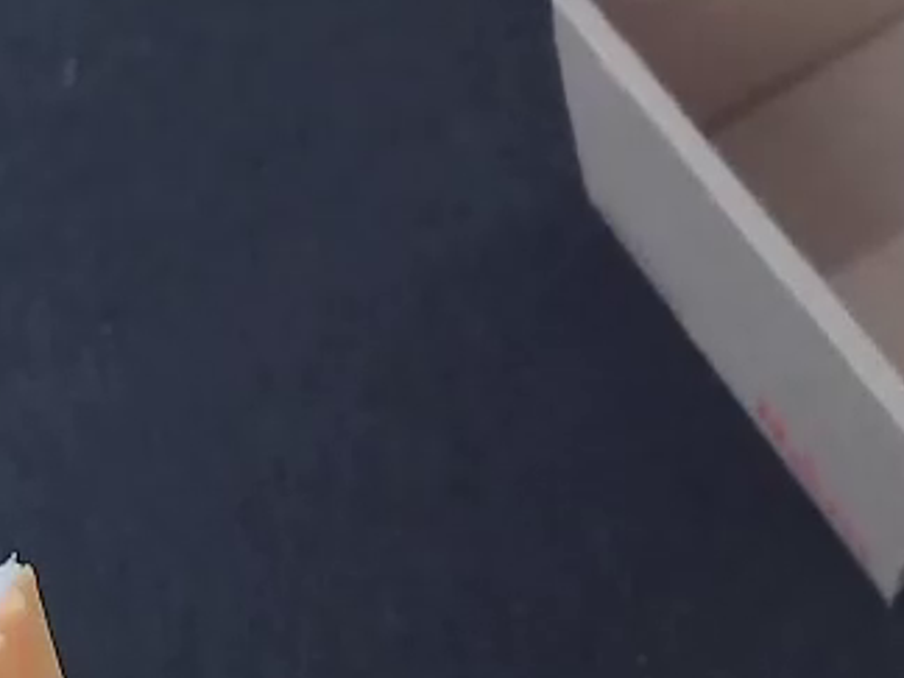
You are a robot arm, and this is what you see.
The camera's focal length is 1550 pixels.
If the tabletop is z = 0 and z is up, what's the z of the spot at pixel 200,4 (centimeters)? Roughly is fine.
0
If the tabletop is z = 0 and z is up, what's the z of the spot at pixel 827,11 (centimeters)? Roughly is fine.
3
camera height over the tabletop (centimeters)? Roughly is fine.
34
